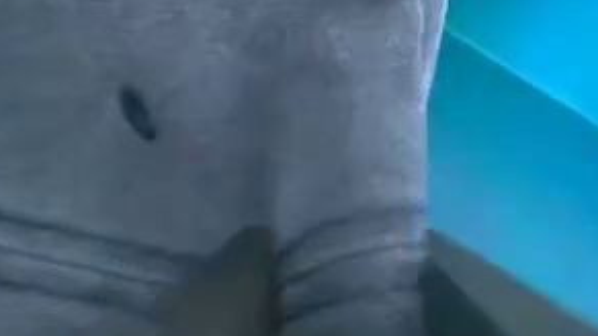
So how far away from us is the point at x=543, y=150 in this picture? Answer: 298 millimeters
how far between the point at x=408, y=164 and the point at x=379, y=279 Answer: 18 millimeters
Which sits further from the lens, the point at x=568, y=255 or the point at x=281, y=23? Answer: The point at x=568, y=255
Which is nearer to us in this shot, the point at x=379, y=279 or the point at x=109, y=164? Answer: The point at x=379, y=279
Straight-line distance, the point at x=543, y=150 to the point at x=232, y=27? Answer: 224 millimeters
